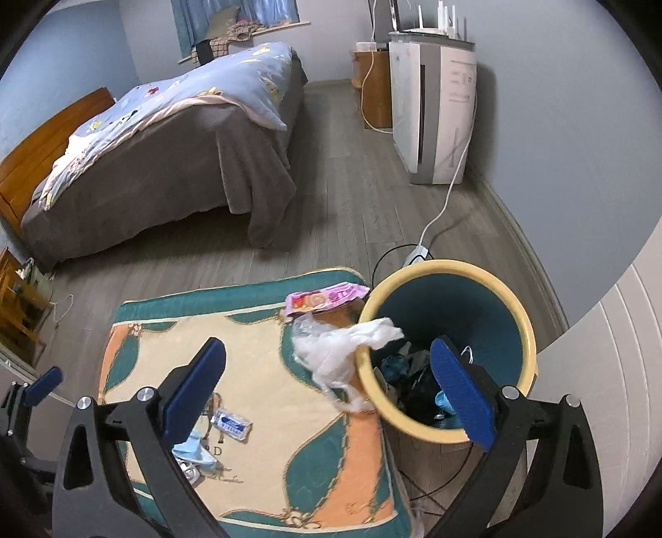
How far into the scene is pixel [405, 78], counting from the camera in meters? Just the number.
0.679
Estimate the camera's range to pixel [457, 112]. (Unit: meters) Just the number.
0.674
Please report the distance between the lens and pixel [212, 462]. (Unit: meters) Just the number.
0.233
